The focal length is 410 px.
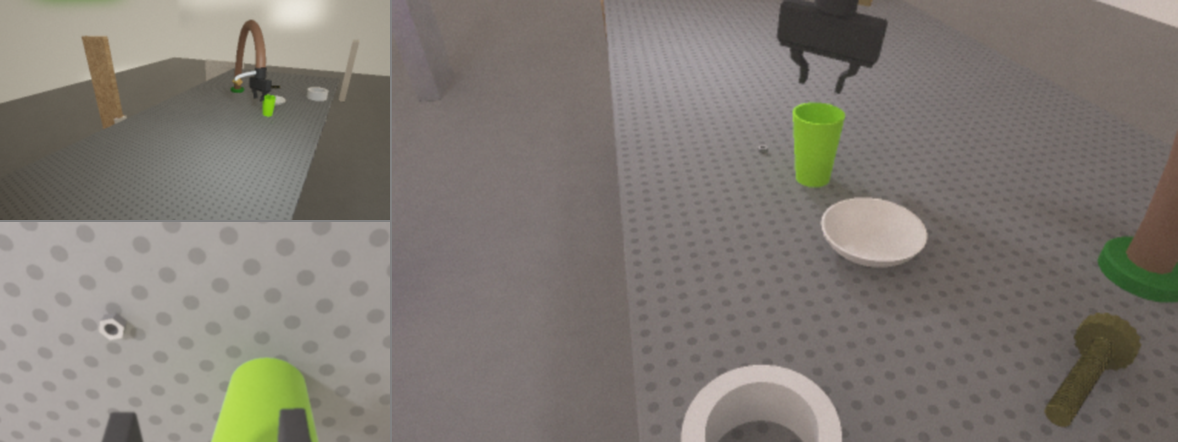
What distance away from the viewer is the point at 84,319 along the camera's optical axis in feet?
0.801

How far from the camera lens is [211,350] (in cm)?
24.1

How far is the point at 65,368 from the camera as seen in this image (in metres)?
0.269

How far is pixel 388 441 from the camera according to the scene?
0.261m

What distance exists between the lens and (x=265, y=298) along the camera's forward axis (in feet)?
0.705

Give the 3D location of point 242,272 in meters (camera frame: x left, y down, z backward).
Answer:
(-0.024, -0.030, -0.209)

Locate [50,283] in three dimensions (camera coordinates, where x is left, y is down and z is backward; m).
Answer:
(0.077, -0.026, -0.234)

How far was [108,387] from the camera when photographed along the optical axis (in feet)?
0.897

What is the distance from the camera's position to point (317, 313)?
0.705 ft

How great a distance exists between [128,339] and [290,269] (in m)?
0.103

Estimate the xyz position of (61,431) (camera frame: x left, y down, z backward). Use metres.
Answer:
(0.092, 0.070, -0.306)

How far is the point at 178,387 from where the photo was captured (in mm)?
264

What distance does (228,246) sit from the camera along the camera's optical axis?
0.202 m
